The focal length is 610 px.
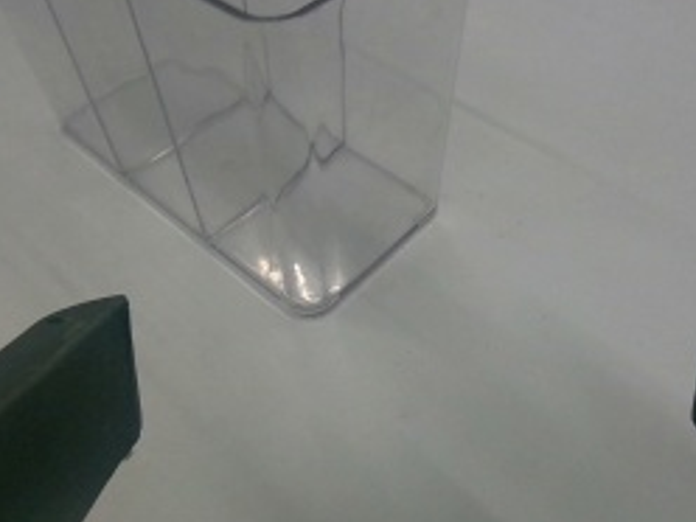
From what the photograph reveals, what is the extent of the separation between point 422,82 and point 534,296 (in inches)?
2.58

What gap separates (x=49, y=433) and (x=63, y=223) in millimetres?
138

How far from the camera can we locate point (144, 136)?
0.166m

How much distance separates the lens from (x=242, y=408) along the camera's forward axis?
14.9 centimetres

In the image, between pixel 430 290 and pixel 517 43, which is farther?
pixel 517 43

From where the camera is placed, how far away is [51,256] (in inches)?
7.21

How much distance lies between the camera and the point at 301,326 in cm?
16.4

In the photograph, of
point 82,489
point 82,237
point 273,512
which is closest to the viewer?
point 82,489

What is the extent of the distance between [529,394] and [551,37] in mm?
162

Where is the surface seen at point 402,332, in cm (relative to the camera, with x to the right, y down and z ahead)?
(1.5, 1.9, 16.1)

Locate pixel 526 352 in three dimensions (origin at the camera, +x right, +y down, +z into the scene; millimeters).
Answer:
(46, 24, 156)

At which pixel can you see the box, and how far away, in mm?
(242, 102), 119 mm

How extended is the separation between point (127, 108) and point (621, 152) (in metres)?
0.154

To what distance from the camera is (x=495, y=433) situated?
0.143 meters

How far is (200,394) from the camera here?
15.2 cm

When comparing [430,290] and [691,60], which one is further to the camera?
[691,60]

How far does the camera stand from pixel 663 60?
0.234 m

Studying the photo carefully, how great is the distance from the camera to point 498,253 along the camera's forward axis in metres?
0.177
